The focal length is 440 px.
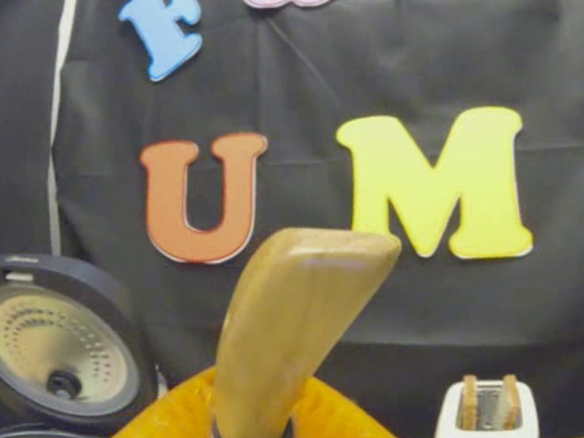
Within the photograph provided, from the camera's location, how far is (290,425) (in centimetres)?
10.1

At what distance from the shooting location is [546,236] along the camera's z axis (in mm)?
672

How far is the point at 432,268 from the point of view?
0.749m

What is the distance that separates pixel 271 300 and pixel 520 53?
87.0cm

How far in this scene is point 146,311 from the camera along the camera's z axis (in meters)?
0.910

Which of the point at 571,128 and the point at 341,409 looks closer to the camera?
the point at 341,409

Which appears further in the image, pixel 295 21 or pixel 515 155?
pixel 295 21

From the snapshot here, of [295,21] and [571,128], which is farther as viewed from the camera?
[295,21]

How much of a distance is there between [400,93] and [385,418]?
72.1 cm

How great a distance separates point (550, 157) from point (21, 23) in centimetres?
143.2

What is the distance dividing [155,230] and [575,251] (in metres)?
0.852

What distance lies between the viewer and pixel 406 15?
2.587ft

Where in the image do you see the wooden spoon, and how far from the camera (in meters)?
(286, 339), 0.089 meters

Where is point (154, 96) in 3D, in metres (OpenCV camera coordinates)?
(-0.320, -0.329, 0.932)

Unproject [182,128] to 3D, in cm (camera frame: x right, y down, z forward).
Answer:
(-24.2, -23.1, 91.1)

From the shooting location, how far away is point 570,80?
26.25 inches

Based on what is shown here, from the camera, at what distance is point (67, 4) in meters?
1.001

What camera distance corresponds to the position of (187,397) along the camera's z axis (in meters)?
0.114
